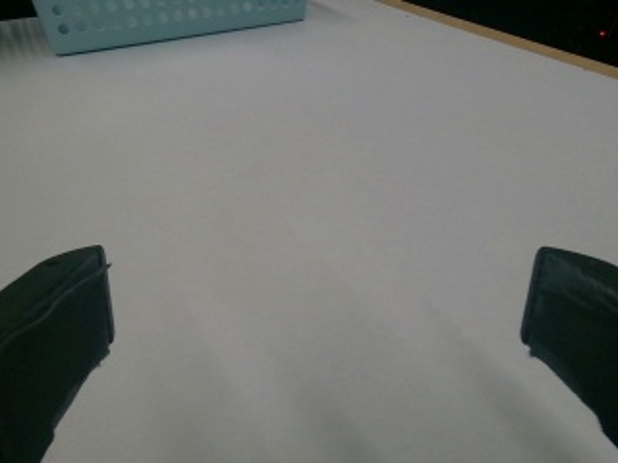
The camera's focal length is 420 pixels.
Need depth of point x=64, y=49 from the camera. Report lengths in centimetres. Answer in a sentence.
Answer: Seen from the camera, point x=64, y=49 lies at a depth of 36.1 centimeters.
Which lies at a shorter distance from the camera: point x=364, y=195 or point x=553, y=166? Answer in a sentence.
Answer: Checking point x=364, y=195 against point x=553, y=166, the one with less depth is point x=364, y=195.
How far is point x=87, y=118 from me, looking through this camera? Report lengths in centimetres. Answer in a sentence.
Answer: The z-distance from the camera to point x=87, y=118 is 27.7 centimeters.
Relative to the camera, is point x=533, y=215 farther off than point x=383, y=103?
Answer: no
Point x=479, y=299 is how far from the camera? Report lengths in centimetres. Answer in a sentence.
Answer: The distance between the camera and point x=479, y=299 comes out to 17.8 centimeters.
Give an estimate of the distance between point x=364, y=195 and point x=479, y=299. Report lengths in centimetres. Answer in a sentence.
Answer: Between point x=364, y=195 and point x=479, y=299, the distance is 8.1 centimeters.
